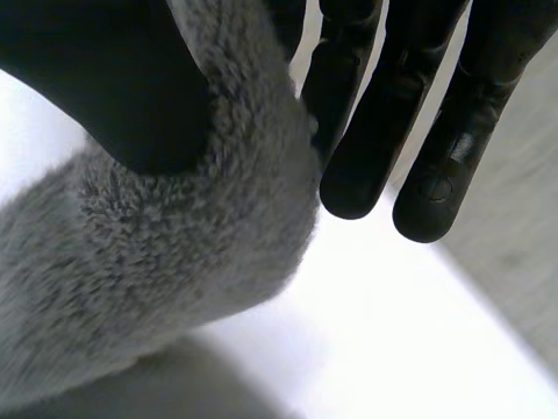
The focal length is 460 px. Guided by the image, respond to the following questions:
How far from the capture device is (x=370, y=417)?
39.2 cm

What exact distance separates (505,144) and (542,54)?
0.406 feet

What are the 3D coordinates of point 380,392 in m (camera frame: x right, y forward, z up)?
(0.095, 0.420, -0.172)

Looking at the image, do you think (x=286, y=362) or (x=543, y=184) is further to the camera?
(x=543, y=184)

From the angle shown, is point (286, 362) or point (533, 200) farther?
point (533, 200)

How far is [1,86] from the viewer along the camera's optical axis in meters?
0.413

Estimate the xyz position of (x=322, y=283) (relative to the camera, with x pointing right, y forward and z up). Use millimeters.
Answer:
(46, 485, -79)

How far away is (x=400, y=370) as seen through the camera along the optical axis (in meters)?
0.459

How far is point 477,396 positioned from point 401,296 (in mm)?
138

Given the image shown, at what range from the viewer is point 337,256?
0.539 metres

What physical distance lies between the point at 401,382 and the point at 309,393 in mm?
122

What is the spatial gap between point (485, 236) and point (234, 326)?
457 mm

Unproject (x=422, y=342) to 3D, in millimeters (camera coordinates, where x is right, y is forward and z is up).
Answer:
(164, 516, -152)

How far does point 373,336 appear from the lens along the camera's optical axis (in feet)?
1.551

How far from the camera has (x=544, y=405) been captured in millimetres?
565

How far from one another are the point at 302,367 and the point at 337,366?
0.042 m

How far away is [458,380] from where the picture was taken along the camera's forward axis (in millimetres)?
502

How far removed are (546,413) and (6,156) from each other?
65.5cm

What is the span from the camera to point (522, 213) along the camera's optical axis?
639 millimetres

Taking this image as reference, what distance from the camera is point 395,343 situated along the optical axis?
487 millimetres

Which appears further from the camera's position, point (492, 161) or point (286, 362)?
point (492, 161)
